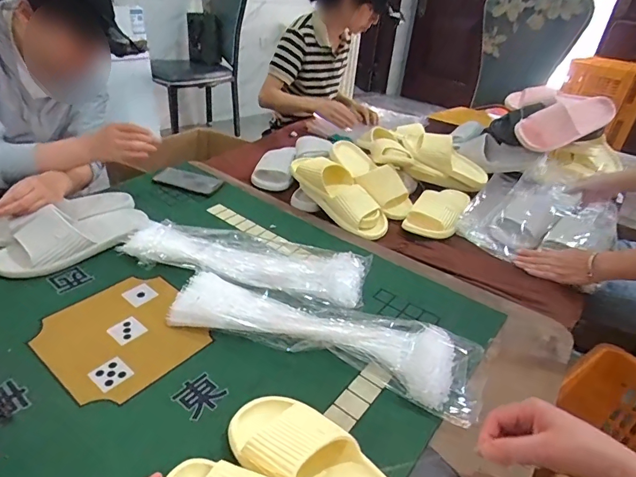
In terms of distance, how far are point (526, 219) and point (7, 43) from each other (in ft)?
4.139

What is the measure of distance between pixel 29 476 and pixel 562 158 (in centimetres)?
136.8

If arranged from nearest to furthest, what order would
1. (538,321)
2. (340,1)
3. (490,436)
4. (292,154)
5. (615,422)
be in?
(490,436), (538,321), (615,422), (292,154), (340,1)

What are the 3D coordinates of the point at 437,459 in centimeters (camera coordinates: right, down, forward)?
(14.4, 26.6, 50.5)

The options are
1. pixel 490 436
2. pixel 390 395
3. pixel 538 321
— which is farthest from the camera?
pixel 538 321

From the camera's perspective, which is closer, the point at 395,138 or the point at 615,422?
the point at 615,422

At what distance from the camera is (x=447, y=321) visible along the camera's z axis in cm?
70.6

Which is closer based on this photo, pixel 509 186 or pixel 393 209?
pixel 393 209

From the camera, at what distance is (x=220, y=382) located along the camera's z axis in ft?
1.900

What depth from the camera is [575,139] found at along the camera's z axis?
1206 mm

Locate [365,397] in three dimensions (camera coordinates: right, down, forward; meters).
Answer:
(0.065, 0.216, 0.572)

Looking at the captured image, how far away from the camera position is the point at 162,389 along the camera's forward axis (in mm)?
566

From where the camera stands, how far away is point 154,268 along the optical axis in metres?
0.761

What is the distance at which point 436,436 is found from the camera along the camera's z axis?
0.527m

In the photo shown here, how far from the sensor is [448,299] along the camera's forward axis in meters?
0.742

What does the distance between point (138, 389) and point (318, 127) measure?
1173 mm

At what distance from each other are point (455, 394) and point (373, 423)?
124 millimetres

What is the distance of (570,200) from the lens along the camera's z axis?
3.395 feet

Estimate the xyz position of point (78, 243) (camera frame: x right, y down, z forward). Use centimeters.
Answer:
(-43.1, 0.8, 75.5)

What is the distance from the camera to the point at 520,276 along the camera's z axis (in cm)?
83.0

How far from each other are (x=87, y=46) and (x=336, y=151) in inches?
25.42

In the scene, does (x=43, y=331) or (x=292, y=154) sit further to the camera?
(x=292, y=154)

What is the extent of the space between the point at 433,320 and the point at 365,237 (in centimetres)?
26.9
